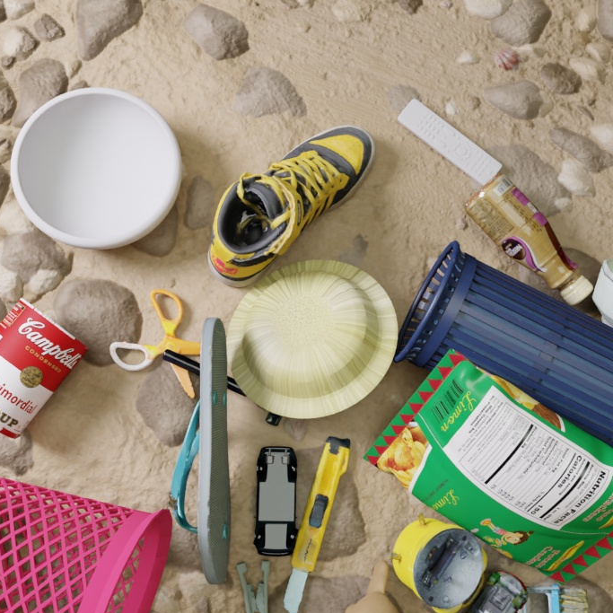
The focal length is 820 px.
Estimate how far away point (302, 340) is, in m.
0.839
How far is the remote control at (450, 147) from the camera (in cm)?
95.3
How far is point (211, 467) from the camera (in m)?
0.792
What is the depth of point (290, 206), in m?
0.831
